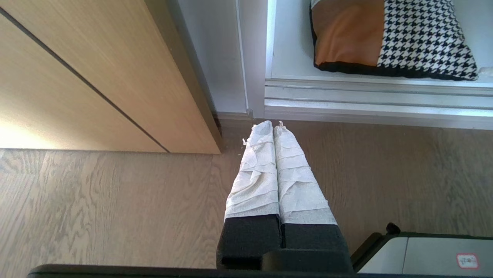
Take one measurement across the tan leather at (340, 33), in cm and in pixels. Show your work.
True size ≈ 17.1 cm
Endpoints: (315, 33), (383, 33)
Size in pixels = 383 − 315 = 68 px
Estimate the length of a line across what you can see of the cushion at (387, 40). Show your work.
True size ≈ 38.4 cm
Endpoints: (313, 40), (465, 40)
Size in pixels = 465 − 313 = 152 px
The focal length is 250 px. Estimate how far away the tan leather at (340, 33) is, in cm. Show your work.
Depth = focal length × true size ÷ size in pixels = 250 × 17.1 ÷ 68 = 62.9 cm
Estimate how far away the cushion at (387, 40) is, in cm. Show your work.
Depth = focal length × true size ÷ size in pixels = 250 × 38.4 ÷ 152 = 63.2 cm
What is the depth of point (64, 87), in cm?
40.0
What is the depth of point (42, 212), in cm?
71.3
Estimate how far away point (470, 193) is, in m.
0.708
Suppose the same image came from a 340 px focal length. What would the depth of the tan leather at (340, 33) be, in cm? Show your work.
Depth = focal length × true size ÷ size in pixels = 340 × 17.1 ÷ 68 = 85.5 cm
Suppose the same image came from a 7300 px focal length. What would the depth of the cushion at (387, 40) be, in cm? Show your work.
Depth = focal length × true size ÷ size in pixels = 7300 × 38.4 ÷ 152 = 1844.2 cm
